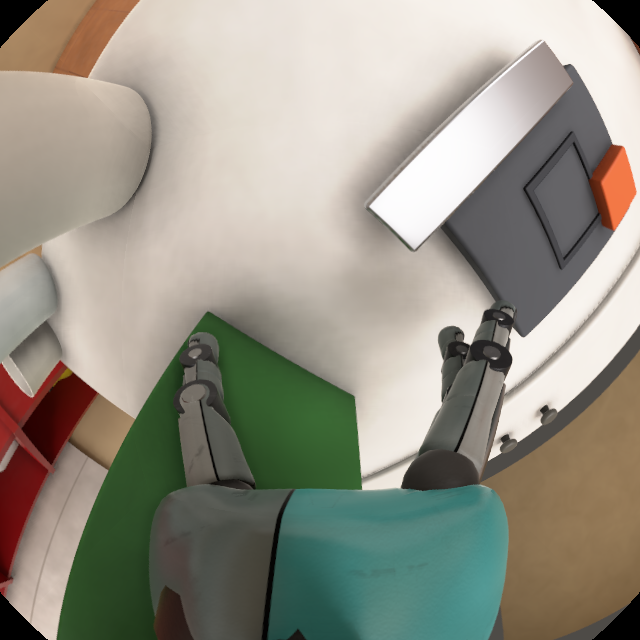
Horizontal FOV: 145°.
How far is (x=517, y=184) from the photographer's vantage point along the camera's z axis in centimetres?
8.7

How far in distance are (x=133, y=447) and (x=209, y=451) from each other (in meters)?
0.046

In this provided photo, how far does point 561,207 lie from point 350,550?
0.583 ft

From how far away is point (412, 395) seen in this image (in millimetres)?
197

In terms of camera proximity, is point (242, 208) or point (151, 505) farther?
point (242, 208)

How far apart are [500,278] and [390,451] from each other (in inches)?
8.54

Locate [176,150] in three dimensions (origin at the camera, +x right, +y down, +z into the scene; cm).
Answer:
(-8.0, -9.4, 10.3)

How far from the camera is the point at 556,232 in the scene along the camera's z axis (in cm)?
9.6

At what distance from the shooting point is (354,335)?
0.165 m

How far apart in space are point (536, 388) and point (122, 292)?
378 mm

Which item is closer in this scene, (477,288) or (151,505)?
(151,505)

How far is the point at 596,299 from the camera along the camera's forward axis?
0.138m

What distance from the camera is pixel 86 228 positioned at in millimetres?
122

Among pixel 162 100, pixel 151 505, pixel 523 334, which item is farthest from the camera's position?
pixel 523 334

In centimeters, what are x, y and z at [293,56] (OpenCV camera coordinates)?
(-1.3, -13.2, 7.7)

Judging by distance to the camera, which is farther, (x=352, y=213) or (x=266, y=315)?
(x=266, y=315)

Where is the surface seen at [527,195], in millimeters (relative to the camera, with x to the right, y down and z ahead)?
(107, -64, 88)

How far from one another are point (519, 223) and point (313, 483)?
0.176 meters

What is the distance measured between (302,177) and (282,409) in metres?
0.128

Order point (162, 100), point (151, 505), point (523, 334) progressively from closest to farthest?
point (151, 505), point (162, 100), point (523, 334)

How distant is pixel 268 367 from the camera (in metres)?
0.158

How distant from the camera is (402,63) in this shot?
76 mm

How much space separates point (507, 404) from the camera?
19.3 centimetres
